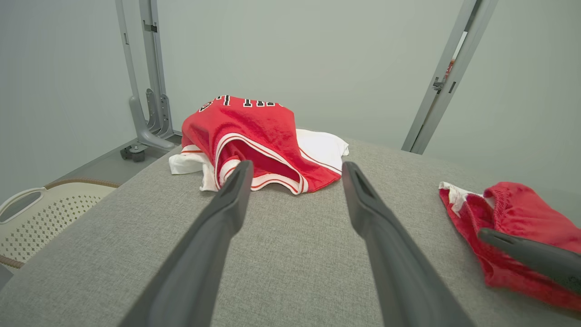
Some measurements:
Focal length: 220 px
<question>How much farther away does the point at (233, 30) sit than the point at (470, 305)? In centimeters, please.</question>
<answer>About 53.8 cm.</answer>
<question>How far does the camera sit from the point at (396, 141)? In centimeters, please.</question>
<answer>About 77.7 cm.</answer>
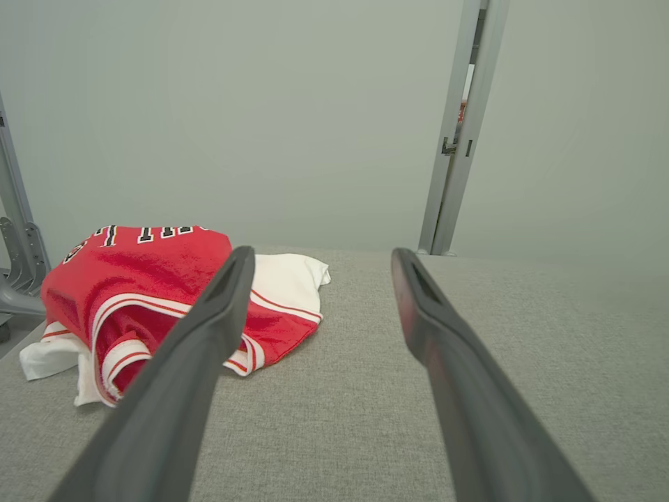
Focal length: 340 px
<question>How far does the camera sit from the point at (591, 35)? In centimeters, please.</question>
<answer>About 63.6 cm.</answer>
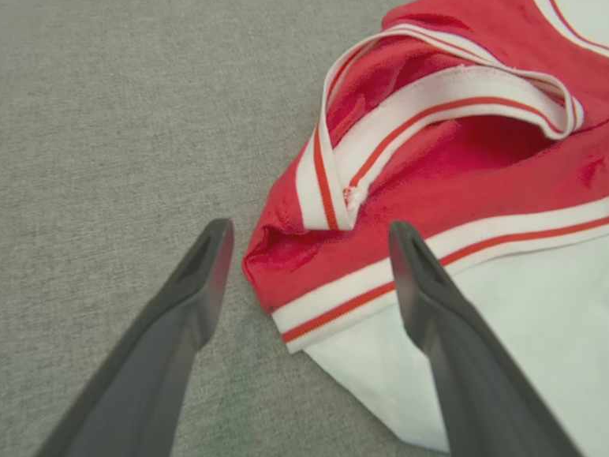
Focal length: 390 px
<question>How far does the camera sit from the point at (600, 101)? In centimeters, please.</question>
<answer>About 18.2 cm.</answer>
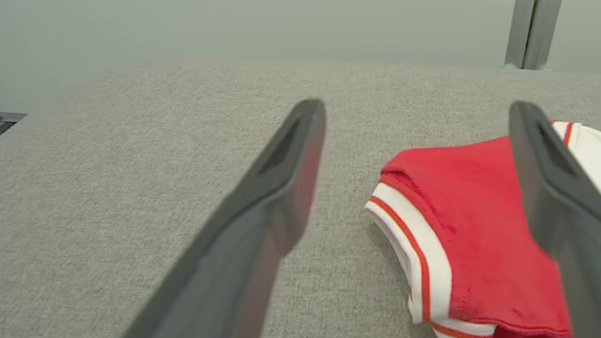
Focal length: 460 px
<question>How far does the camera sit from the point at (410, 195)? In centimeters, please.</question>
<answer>About 23.9 cm.</answer>
